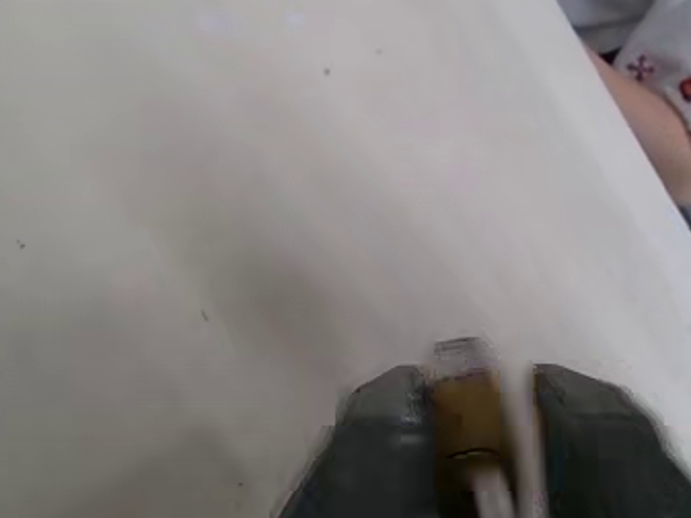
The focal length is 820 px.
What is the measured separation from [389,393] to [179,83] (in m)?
0.071

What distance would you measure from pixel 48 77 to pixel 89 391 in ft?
0.156

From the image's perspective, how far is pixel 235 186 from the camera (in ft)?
0.447

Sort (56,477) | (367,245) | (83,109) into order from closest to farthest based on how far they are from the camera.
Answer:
(56,477), (83,109), (367,245)

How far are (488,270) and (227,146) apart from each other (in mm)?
95

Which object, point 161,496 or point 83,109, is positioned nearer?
point 161,496

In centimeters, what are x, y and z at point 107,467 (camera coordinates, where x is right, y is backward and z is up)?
(-2.6, -9.1, -2.4)

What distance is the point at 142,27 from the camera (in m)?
0.140

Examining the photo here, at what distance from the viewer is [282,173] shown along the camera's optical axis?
0.491 feet

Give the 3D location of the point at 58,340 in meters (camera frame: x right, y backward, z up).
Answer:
(-0.033, -0.096, -0.010)

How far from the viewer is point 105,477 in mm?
90

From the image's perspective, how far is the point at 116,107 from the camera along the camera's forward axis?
0.124 metres

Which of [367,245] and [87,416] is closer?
[87,416]

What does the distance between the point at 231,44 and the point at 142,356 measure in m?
0.079

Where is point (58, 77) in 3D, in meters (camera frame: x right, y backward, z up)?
(-0.040, -0.118, 0.025)

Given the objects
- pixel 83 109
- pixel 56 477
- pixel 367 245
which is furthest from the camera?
pixel 367 245

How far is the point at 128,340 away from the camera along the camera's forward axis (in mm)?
102

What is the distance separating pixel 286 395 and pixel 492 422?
0.036 meters

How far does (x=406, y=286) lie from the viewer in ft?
0.547

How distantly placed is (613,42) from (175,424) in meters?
0.822

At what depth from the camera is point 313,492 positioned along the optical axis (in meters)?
0.076

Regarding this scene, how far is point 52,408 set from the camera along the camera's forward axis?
0.298 feet

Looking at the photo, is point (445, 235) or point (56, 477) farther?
point (445, 235)
